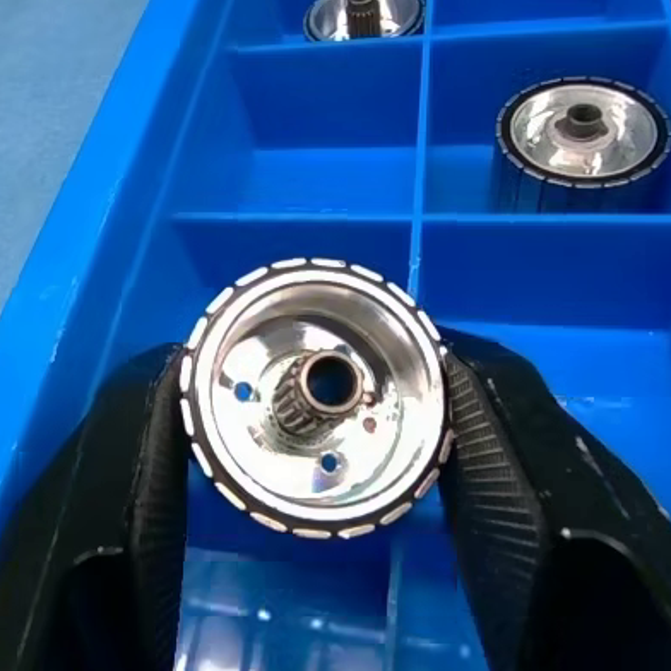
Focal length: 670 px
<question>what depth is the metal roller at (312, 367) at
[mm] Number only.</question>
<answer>93</answer>
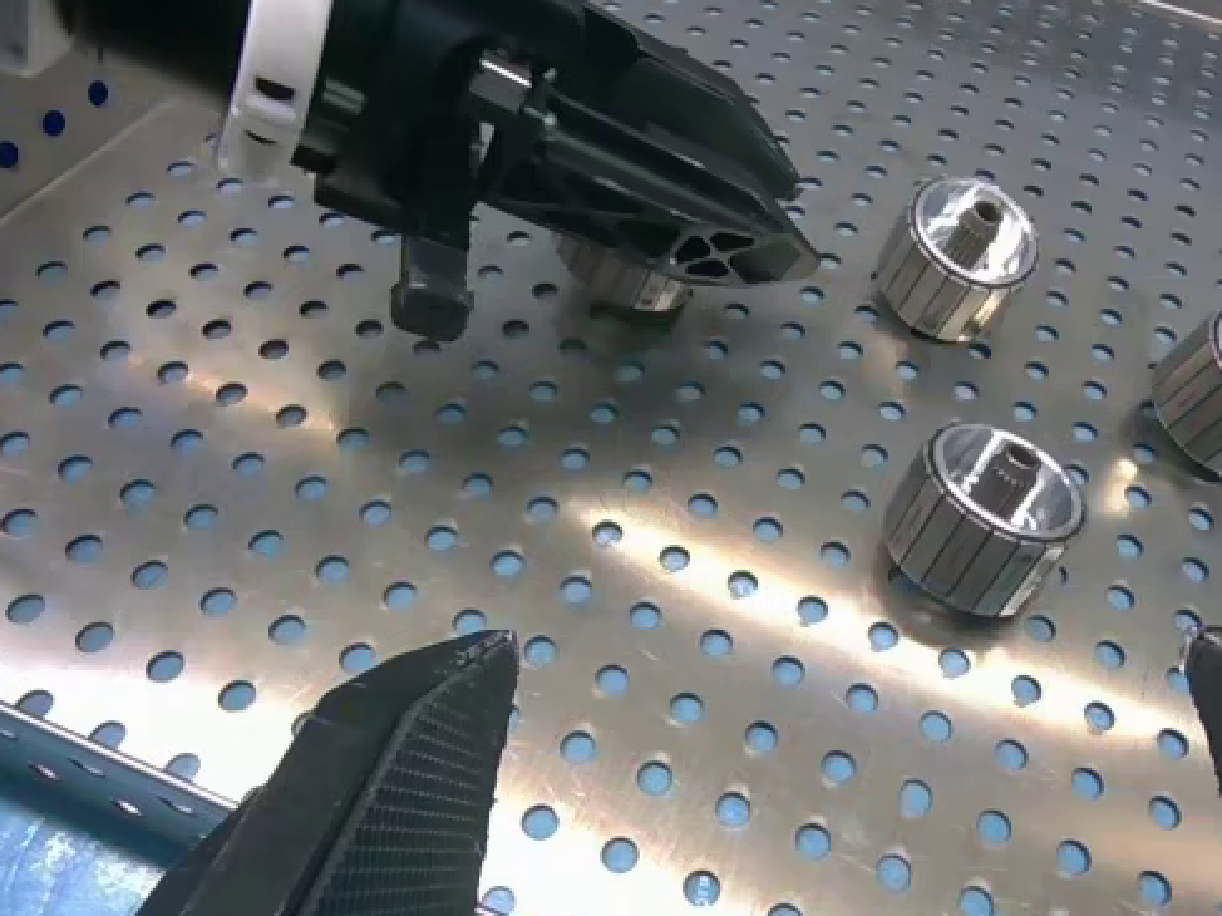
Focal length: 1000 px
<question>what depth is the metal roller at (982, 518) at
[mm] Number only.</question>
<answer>211</answer>
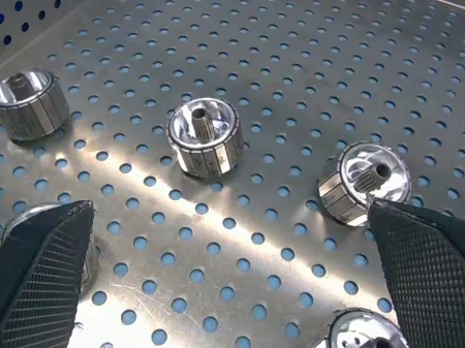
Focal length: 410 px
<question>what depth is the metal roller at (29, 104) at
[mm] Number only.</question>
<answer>217</answer>
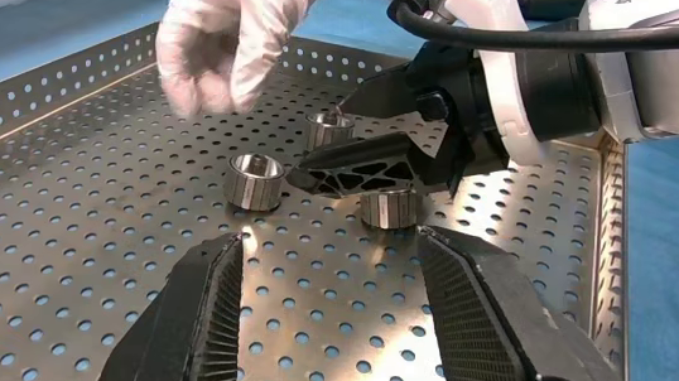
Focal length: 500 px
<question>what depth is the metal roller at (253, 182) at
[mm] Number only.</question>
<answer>293</answer>
